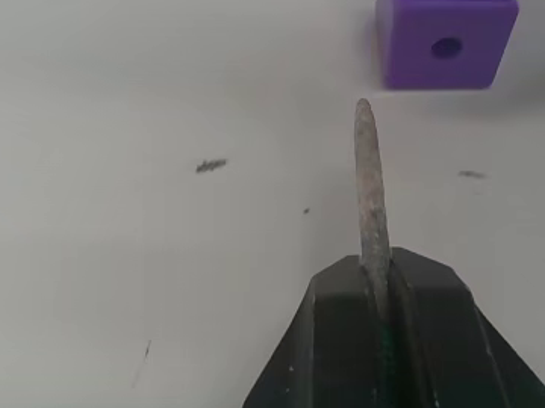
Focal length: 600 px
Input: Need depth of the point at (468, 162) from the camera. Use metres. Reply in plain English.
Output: The distance between the lens and the point at (468, 162) is 0.135 metres.
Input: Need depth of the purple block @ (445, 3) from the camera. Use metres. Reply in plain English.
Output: The distance between the lens and the purple block @ (445, 3) is 0.127 metres.
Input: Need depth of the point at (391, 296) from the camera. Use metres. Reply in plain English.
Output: The distance between the lens and the point at (391, 296) is 0.082 metres.
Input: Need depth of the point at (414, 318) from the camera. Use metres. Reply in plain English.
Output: The distance between the lens and the point at (414, 318) is 0.071 metres.
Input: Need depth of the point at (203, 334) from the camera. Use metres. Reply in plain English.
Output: The distance between the lens and the point at (203, 334) is 0.117 metres.
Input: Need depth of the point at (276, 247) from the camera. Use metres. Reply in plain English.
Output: The distance between the lens and the point at (276, 247) is 0.126 metres.
